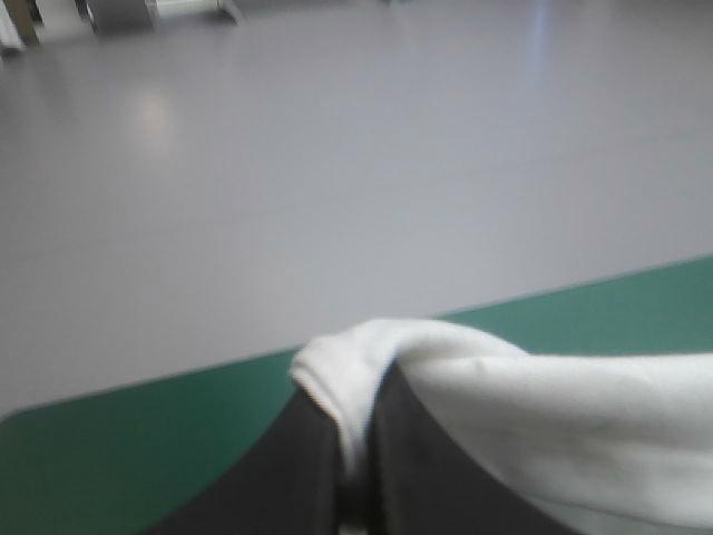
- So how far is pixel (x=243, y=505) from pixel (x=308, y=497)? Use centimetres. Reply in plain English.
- The estimated distance from pixel (x=308, y=497) to pixel (x=243, y=505) is 0.7 centimeters.
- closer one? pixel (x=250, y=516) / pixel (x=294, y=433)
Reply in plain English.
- When pixel (x=250, y=516) and pixel (x=294, y=433) are compared by distance to the camera, the closer is pixel (x=250, y=516).
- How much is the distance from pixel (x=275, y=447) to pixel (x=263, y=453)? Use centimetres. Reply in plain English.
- distance from pixel (x=275, y=447) to pixel (x=263, y=453) is roughly 0.2 centimeters
